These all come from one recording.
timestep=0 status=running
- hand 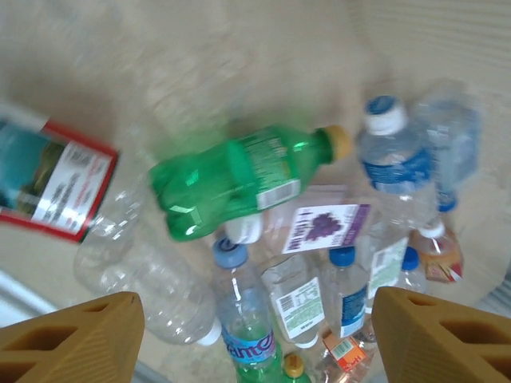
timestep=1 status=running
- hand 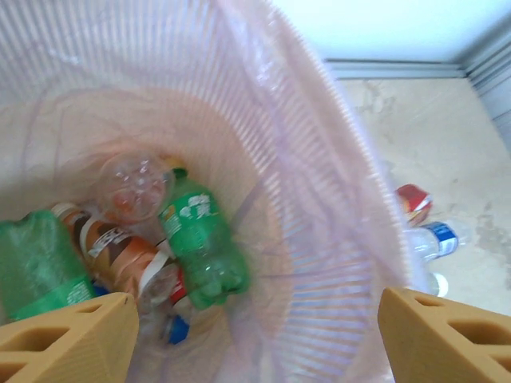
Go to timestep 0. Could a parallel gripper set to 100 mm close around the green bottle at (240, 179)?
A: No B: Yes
B: Yes
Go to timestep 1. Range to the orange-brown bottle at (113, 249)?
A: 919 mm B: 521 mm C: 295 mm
C: 295 mm
